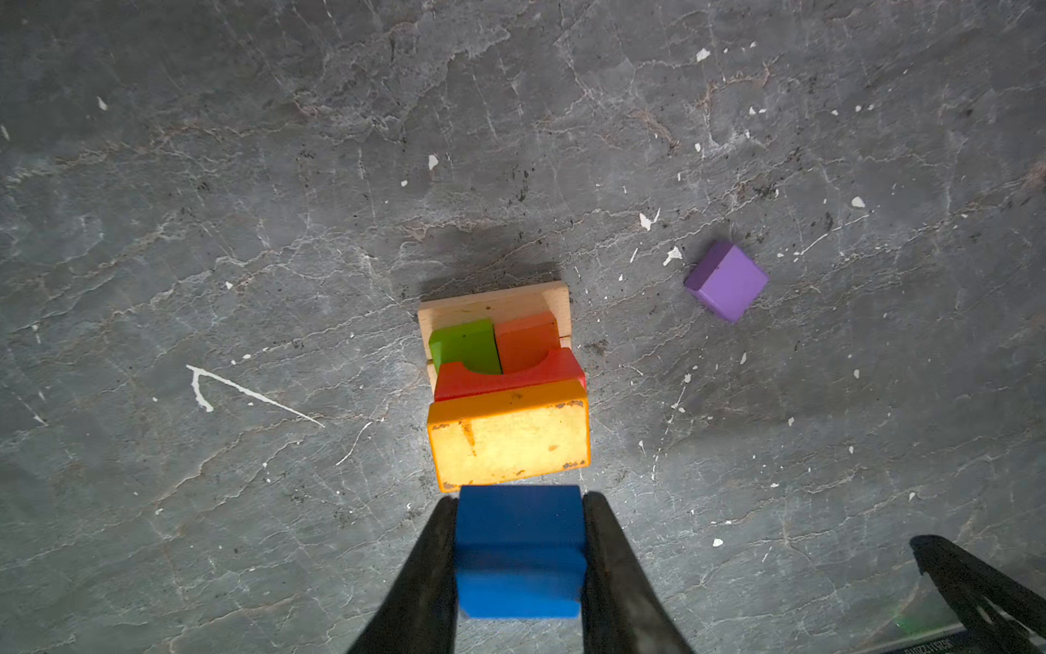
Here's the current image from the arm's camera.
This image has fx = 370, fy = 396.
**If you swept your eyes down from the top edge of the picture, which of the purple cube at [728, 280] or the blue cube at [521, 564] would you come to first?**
The purple cube

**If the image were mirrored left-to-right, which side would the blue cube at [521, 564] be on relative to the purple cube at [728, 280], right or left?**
Right

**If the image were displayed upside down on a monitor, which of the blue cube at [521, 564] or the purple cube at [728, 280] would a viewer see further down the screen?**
The purple cube

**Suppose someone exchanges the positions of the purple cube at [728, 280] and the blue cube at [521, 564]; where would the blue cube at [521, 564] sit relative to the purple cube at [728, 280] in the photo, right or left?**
Right

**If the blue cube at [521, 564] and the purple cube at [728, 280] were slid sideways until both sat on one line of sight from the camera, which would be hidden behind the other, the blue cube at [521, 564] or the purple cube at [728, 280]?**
The purple cube

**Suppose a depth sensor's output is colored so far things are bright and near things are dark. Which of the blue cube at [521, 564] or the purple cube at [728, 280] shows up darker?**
The blue cube

